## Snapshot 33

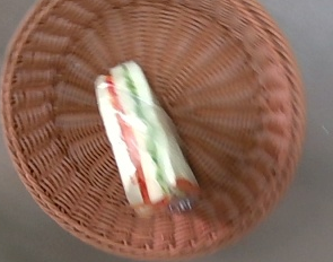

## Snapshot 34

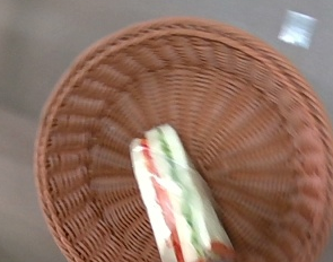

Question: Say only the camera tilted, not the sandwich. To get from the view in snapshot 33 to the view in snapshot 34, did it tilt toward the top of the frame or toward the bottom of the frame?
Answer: Toward the top of the frame

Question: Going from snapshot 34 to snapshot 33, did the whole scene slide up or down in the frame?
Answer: Up

